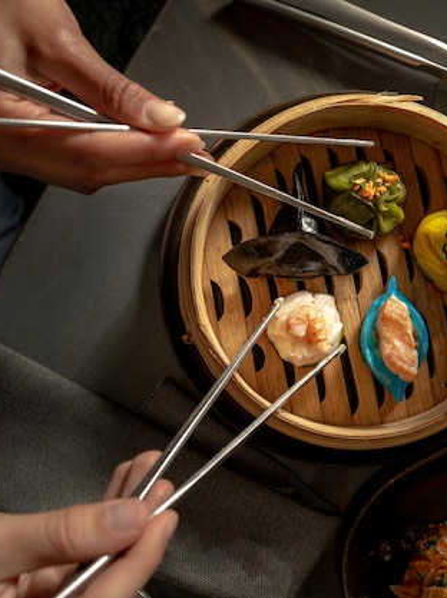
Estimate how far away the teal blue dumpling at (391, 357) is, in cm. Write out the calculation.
Endpoints: (394, 277), (394, 399)
Physical size ≈ 7.1 cm
Size in the image = 399 − 277 = 122 px
Focal length ≈ 890 px
Depth = focal length × physical size / size in the image = 890 × 7.1 / 122 = 51.8 cm
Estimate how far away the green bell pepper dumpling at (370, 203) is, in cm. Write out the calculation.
Endpoints: (324, 197), (407, 197)
Physical size ≈ 4.8 cm
Size in the image = 407 − 324 = 83 px
Depth = focal length × physical size / size in the image = 890 × 4.8 / 83 = 51.5 cm
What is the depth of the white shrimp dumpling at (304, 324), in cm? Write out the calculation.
Endpoints: (266, 329), (342, 328)
Physical size ≈ 4.3 cm
Size in the image = √((342 − 266)² + (329 − 328)²) = 76 px
Depth = focal length × physical size / size in the image = 890 × 4.3 / 76 = 50.4 cm
